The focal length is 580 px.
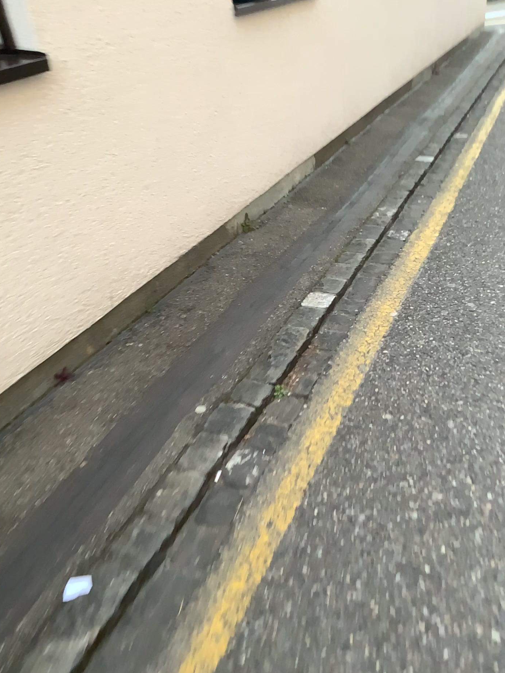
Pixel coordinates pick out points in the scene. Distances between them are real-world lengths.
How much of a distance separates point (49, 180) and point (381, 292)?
4.85ft

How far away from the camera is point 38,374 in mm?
2063

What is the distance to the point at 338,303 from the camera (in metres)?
2.57

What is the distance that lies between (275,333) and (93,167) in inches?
37.1

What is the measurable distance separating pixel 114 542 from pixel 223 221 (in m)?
1.98

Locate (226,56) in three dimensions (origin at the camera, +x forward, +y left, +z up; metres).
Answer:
(2.85, 0.13, 1.40)

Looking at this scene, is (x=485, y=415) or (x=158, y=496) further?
(x=485, y=415)

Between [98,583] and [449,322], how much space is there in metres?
1.62

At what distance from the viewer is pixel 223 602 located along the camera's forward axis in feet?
4.50

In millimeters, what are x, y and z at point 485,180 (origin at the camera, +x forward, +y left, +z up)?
(3759, -1517, 1014)

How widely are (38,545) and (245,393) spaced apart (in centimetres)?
82

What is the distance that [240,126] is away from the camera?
311cm

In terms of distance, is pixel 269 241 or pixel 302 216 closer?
pixel 269 241

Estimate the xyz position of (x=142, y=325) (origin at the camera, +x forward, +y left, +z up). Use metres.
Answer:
(2.46, 0.47, 0.05)

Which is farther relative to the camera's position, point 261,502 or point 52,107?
point 52,107

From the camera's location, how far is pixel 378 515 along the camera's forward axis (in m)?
1.54

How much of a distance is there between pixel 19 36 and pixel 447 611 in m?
1.98

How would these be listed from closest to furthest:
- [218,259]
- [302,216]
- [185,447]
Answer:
[185,447]
[218,259]
[302,216]

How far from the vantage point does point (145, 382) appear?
2.10 metres

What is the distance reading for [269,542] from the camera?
1503 millimetres

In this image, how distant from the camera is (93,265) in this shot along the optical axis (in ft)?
7.25

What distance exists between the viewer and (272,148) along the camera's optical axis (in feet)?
11.6

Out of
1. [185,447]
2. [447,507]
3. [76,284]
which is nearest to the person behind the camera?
[447,507]
